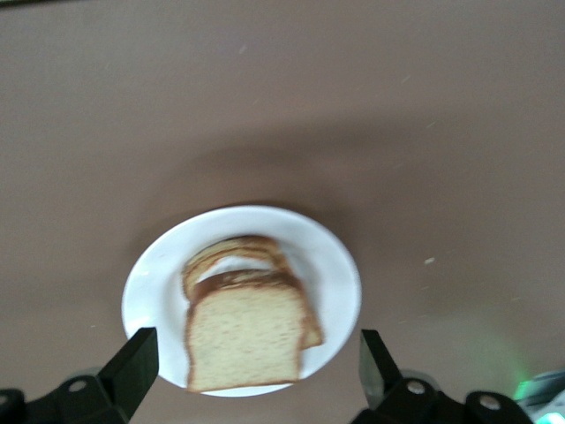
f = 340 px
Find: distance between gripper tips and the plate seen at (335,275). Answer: 17.9 cm
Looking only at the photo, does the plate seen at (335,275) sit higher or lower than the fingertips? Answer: higher
